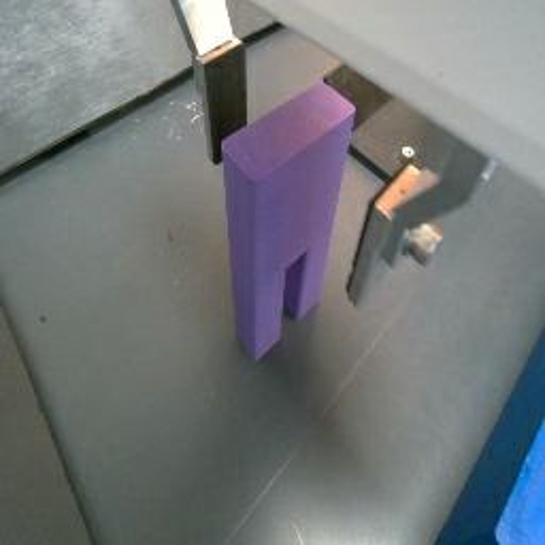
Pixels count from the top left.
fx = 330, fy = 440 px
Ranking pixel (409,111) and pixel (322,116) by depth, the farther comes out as pixel (409,111).
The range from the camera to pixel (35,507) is 137 mm.
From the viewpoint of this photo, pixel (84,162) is 263 mm away.
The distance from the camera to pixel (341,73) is 268 mm.
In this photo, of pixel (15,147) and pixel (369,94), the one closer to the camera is pixel (15,147).
